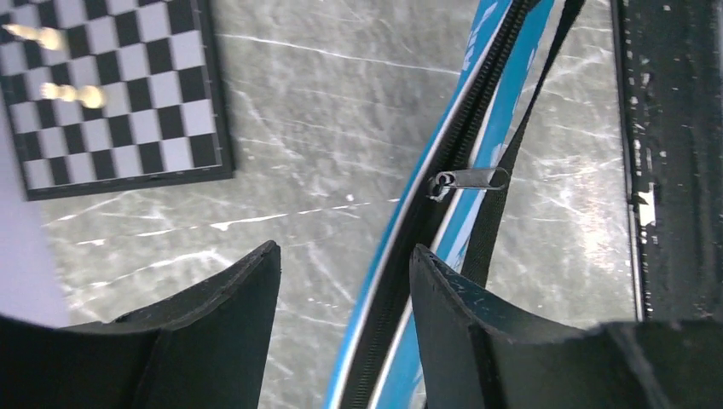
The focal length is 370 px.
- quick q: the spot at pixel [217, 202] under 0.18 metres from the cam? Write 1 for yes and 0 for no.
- 0
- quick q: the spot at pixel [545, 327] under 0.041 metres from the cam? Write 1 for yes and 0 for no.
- 0
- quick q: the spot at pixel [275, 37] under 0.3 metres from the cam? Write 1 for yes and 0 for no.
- 0
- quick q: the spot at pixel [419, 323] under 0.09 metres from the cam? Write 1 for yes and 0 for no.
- 0
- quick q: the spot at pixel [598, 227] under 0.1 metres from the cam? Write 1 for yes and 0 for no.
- 0
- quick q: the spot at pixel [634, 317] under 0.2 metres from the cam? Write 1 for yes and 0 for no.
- 0
